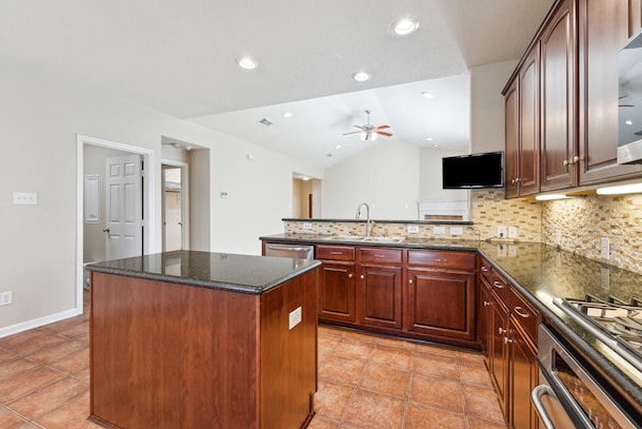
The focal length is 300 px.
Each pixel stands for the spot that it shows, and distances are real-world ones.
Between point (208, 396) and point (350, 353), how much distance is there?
144 centimetres

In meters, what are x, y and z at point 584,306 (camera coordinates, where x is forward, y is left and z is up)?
(0.97, -0.87, -0.30)

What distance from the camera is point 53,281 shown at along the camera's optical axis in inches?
124

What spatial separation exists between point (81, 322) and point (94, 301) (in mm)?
2112

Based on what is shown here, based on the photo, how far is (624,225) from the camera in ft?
5.07

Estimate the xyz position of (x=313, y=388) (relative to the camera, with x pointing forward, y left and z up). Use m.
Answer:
(1.74, 0.05, -1.01)

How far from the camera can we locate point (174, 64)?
2.90 m

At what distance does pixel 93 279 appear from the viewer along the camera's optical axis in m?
1.61

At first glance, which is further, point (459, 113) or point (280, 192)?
point (280, 192)

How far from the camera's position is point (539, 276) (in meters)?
1.42

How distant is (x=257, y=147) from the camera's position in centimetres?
646

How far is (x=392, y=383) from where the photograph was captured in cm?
207

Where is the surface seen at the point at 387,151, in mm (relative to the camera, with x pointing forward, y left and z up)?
(9337, -2106, 1991)

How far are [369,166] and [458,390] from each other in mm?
8052

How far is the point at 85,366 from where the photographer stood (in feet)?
7.44

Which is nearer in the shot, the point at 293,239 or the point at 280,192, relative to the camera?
the point at 293,239

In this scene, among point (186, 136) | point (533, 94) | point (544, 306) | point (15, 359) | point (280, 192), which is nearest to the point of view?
point (544, 306)

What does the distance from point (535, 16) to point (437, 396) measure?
2739 millimetres

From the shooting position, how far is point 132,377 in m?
1.51

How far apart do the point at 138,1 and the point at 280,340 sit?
2372mm

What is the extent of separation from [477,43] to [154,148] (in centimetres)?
403

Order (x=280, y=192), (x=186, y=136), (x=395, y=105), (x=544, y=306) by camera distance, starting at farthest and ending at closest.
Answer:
(x=280, y=192) > (x=395, y=105) > (x=186, y=136) > (x=544, y=306)
